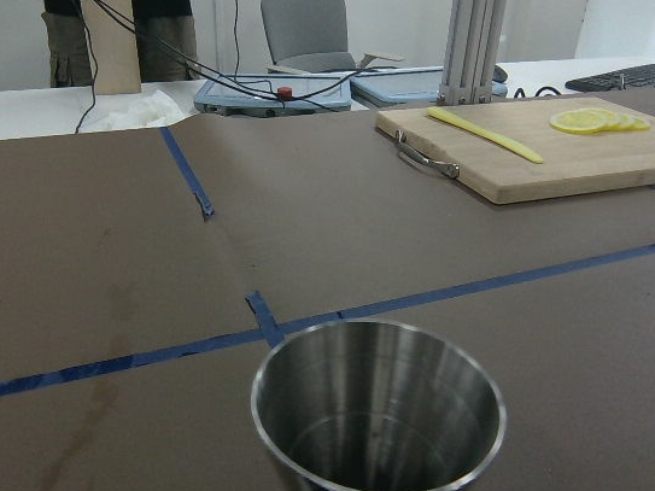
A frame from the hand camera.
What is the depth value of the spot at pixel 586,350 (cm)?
31.2
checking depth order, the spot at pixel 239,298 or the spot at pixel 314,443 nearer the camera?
spot at pixel 314,443
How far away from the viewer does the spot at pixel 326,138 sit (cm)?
62.2
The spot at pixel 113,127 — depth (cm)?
92.1
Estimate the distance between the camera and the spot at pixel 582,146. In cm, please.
57.4
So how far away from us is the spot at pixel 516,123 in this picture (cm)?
63.4
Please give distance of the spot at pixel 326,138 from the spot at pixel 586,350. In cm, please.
38.4
